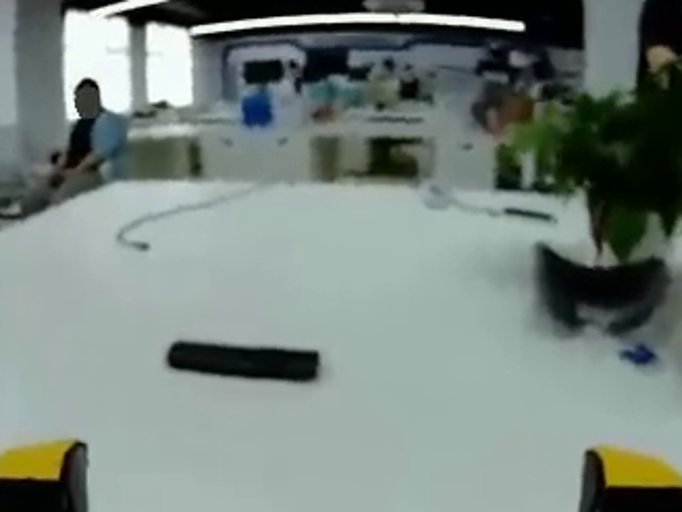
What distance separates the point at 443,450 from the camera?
0.997 feet

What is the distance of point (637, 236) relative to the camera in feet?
1.39

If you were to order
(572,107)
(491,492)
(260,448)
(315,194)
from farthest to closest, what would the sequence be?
(315,194)
(572,107)
(260,448)
(491,492)

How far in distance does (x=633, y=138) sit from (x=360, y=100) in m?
4.59

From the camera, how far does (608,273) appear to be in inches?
18.50

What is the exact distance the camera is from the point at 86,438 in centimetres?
29.3

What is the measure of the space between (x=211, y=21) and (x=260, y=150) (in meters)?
3.41

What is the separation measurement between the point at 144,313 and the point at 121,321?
0.106ft

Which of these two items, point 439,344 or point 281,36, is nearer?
point 439,344

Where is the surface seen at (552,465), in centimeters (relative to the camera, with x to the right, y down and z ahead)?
(15.8, 15.8, 27.7)

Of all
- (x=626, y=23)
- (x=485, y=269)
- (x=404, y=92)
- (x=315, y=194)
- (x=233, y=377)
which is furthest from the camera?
(x=404, y=92)

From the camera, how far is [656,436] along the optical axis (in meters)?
0.28

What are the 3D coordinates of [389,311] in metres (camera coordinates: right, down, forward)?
(0.057, 0.065, 0.514)

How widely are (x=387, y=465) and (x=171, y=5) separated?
6098 mm

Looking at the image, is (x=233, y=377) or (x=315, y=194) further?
(x=315, y=194)

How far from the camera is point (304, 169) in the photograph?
277.3 cm

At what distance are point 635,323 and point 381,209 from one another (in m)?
0.61

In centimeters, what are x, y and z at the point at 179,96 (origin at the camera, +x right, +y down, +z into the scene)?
(-207.8, -204.5, 515.9)

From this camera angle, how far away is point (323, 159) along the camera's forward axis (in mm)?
3049

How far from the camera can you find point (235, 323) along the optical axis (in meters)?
0.48

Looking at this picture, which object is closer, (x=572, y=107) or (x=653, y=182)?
(x=653, y=182)

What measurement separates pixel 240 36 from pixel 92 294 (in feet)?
17.78

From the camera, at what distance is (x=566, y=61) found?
489.8cm
